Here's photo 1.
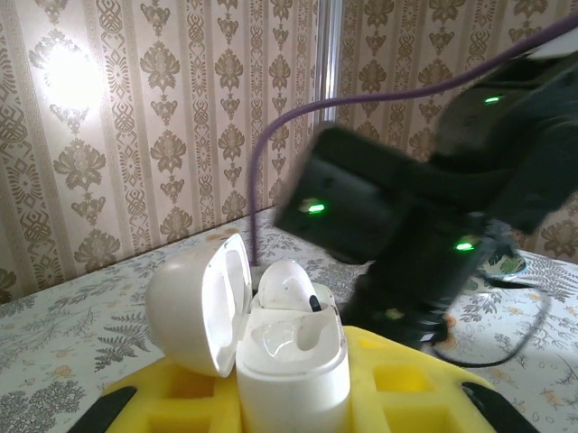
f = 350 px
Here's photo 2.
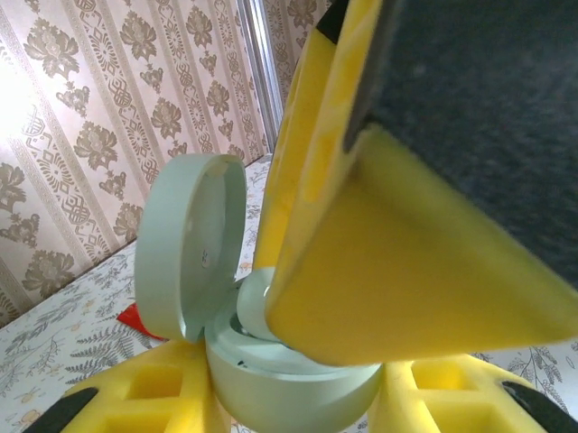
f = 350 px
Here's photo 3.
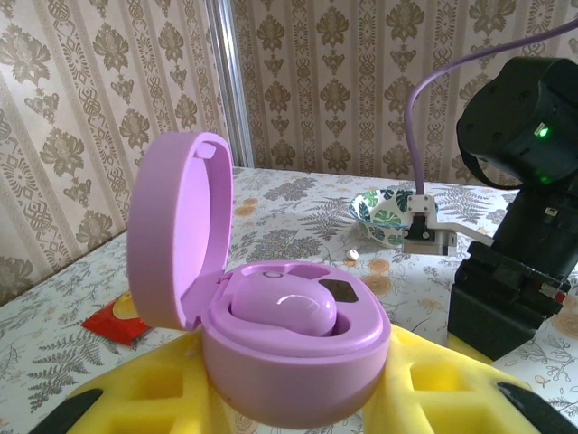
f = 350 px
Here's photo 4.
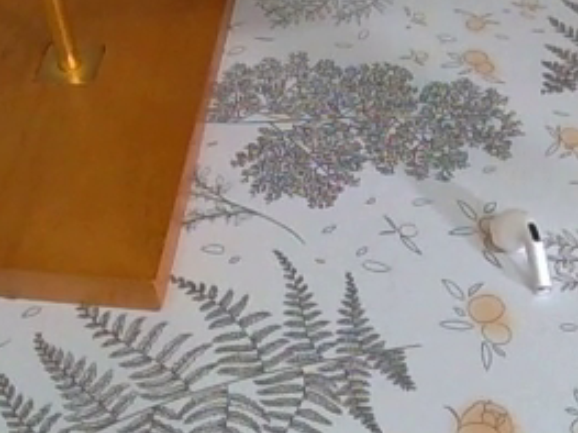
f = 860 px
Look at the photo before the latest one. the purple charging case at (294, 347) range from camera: 6.6 cm
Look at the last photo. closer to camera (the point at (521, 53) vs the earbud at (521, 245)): the earbud at (521, 245)
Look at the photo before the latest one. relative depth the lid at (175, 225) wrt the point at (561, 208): -16.9 cm
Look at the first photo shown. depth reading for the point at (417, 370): 6.6 cm
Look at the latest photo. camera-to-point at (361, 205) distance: 33.4 cm
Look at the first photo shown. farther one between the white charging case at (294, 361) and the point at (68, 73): the point at (68, 73)
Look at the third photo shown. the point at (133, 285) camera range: 7.4 cm
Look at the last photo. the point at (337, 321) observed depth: 30.2 cm
